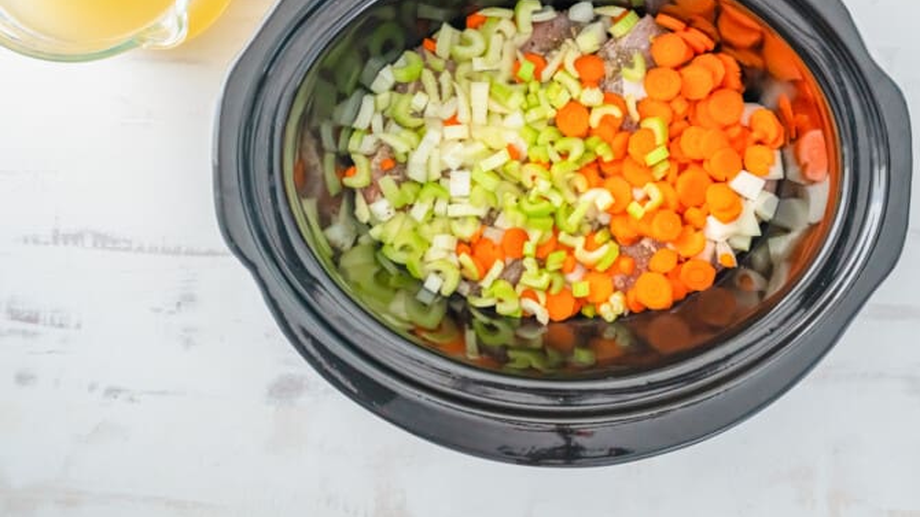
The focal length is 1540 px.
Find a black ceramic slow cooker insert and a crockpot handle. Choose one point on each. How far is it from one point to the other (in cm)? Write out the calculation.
Black ceramic slow cooker insert: pixel (577, 355), depth ≈ 89.0 cm
Crockpot handle: pixel (893, 183), depth ≈ 83.1 cm
Gap across the image ≈ 19.7 cm
Depth gap = 89.0 − 83.1 = 5.9 cm
Total distance = √(gap across the image² + depth gap²) = √(19.7² + 5.9²) = 20.6 cm
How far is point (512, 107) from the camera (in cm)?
91.8
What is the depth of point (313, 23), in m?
0.83
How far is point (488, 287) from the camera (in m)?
0.92
